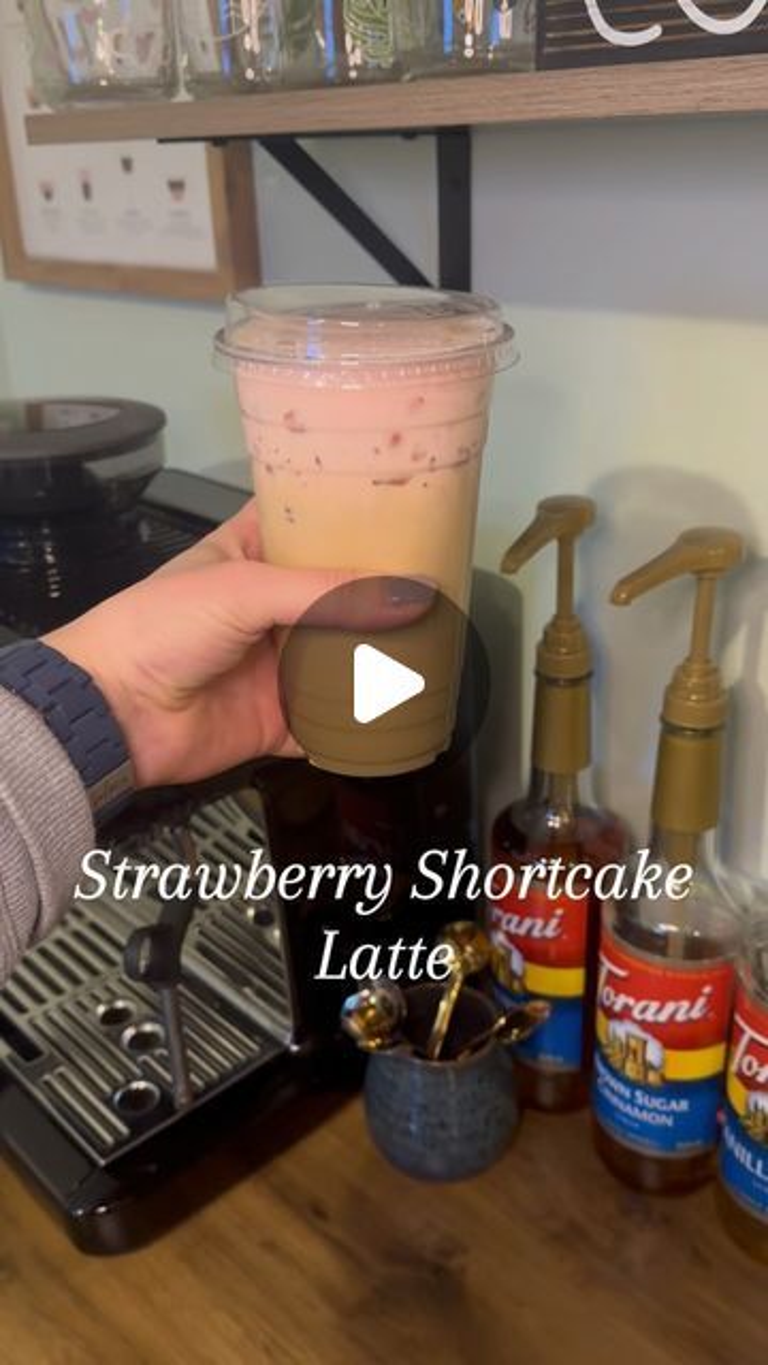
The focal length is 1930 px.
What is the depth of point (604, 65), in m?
0.69
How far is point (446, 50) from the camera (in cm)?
77.1
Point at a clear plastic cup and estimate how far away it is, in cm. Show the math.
Pixel: (370, 466)
Opposite edges: (348, 286), (408, 768)
Span in the image = √((408 - 348)² + (768 - 286)²) = 486 px
True span ≈ 18.4 cm
Depth = focal length · true span / span in the image = 1930 · 18.4 / 486 = 73.1 cm
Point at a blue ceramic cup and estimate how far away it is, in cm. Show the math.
Pixel: (442, 1095)
Opposite edges: (434, 1178), (466, 988)
Span in the image = √((466 - 434)² + (1178 - 988)²) = 193 px
True span ≈ 9.2 cm
Depth = focal length · true span / span in the image = 1930 · 9.2 / 193 = 92.0 cm
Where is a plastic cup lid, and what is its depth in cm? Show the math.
Pixel: (363, 331)
Opposite edges: (222, 329), (513, 333)
Span in the image = √((513 - 222)² + (333 - 329)²) = 291 px
True span ≈ 11.1 cm
Depth = focal length · true span / span in the image = 1930 · 11.1 / 291 = 73.6 cm
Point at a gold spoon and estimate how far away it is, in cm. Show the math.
Pixel: (459, 971)
Opposite edges: (432, 1061), (472, 922)
Span in the image = √((472 - 432)² + (1061 - 922)²) = 145 px
True span ≈ 6.9 cm
Depth = focal length · true span / span in the image = 1930 · 6.9 / 145 = 91.8 cm
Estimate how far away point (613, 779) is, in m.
0.98
